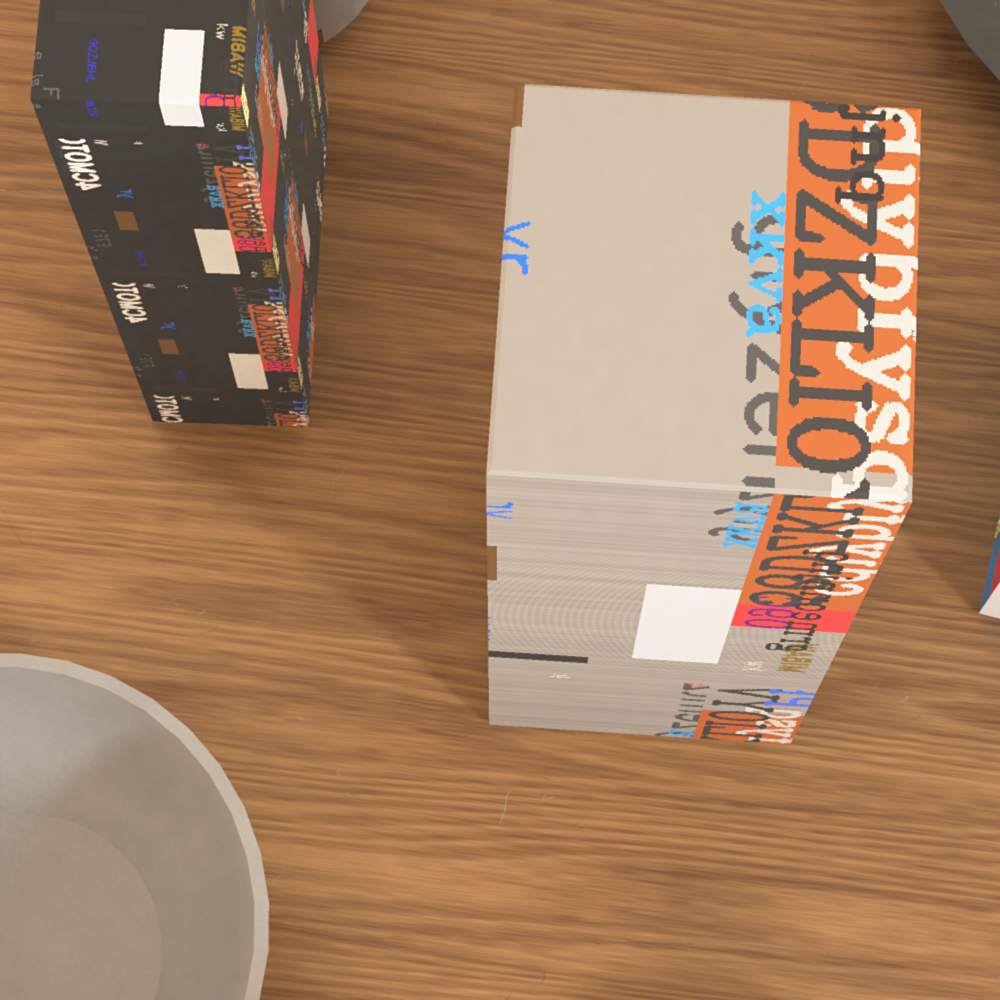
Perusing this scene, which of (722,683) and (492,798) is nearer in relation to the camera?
(722,683)

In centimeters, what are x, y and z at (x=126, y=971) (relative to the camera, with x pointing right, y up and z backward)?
(-8.4, -10.6, -59.9)

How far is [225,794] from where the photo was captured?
0.57m

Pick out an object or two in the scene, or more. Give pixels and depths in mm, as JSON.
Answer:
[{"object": "box", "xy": [195, 190], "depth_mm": 508}]

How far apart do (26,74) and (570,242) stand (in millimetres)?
264

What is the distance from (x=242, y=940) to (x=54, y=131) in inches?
7.40

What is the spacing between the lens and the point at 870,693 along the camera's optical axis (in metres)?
0.62

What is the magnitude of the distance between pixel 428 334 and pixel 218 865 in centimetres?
14.3

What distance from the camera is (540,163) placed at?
45.3 centimetres

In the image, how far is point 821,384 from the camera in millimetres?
441

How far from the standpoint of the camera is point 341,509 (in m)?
0.64

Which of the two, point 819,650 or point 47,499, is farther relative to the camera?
point 47,499

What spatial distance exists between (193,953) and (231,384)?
0.13 metres

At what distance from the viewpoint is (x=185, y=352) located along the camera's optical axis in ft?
1.95

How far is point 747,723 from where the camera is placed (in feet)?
1.97

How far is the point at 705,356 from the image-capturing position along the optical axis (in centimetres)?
44.3

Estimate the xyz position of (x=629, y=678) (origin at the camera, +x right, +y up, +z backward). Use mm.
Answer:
(28, -38, -566)

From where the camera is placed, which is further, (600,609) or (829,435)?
(600,609)
